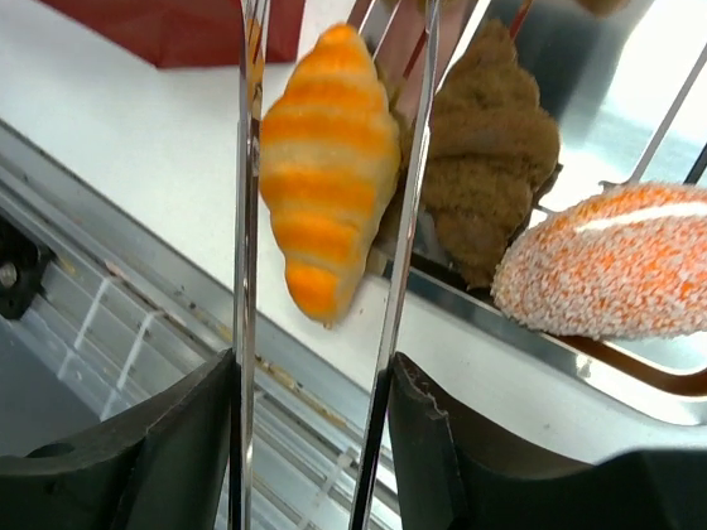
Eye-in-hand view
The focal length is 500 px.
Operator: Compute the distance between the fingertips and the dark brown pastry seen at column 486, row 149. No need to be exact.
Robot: It's 125 mm.
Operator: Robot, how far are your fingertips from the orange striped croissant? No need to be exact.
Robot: 120 mm.
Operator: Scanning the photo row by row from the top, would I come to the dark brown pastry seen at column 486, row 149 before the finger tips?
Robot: Yes.
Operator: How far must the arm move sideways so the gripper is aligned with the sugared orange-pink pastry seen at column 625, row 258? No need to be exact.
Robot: It comes to 116 mm right.
